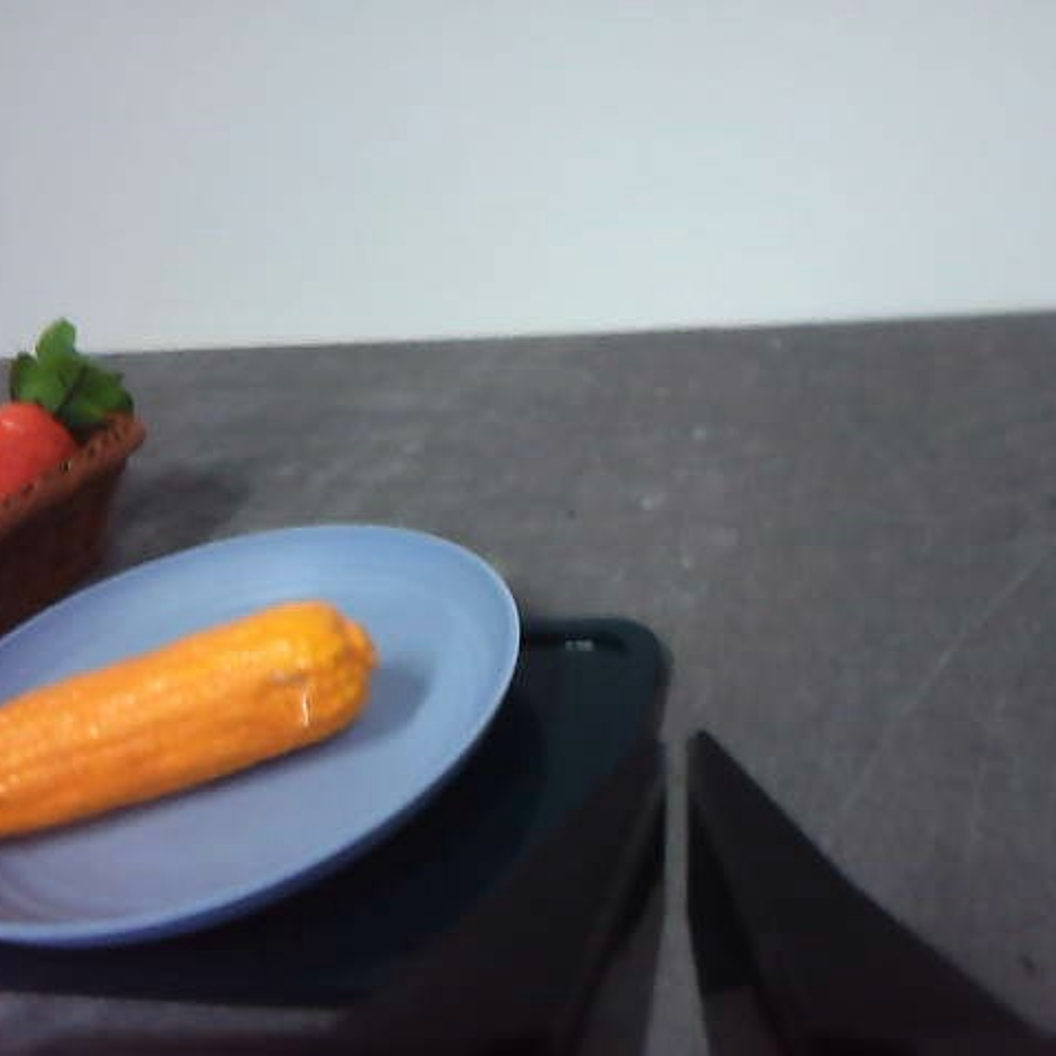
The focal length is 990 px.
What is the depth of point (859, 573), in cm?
40.9
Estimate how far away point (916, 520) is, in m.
0.442
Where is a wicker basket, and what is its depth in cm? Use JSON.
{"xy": [20, 555], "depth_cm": 41.1}
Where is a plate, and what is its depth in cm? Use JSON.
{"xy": [192, 859], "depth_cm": 29.1}
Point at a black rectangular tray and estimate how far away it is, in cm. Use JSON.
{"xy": [581, 702], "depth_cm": 34.5}
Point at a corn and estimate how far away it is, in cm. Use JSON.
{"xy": [254, 687], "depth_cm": 29.9}
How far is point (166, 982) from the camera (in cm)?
25.8
